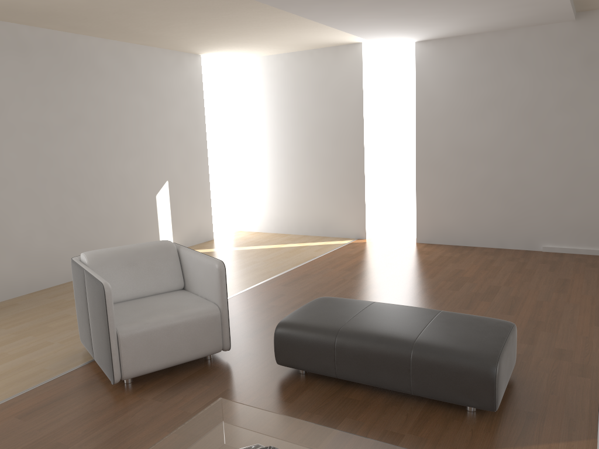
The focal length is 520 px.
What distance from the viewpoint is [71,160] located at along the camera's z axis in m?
5.49

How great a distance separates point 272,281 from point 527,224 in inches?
122

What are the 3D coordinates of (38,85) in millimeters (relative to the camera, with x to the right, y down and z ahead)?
(-2582, -1379, 5129)

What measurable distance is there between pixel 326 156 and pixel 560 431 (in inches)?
205

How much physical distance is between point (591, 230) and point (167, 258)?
15.2 feet

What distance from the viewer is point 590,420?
2.53 m

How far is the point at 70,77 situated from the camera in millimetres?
5431

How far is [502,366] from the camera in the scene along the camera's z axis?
255 centimetres

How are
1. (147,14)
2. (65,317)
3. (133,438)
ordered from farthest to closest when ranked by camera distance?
(147,14) > (65,317) > (133,438)

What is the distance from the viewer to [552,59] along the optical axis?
5.64 metres

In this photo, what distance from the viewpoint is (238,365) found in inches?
130

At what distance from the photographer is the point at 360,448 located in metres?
1.88

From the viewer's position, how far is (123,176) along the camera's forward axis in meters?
6.10

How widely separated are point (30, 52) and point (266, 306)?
133 inches

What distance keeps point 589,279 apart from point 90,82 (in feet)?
17.9

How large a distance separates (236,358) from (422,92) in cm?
436

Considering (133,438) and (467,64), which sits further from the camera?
(467,64)

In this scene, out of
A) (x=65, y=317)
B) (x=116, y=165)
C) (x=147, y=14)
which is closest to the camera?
(x=65, y=317)

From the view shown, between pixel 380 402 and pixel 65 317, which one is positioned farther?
pixel 65 317

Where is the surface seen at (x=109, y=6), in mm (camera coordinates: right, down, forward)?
(-1634, -1870, 4452)

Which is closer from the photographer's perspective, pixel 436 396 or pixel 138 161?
pixel 436 396

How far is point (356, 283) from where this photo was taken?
16.4 ft

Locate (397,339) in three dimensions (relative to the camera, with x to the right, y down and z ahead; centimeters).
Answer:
(52, 61, 276)
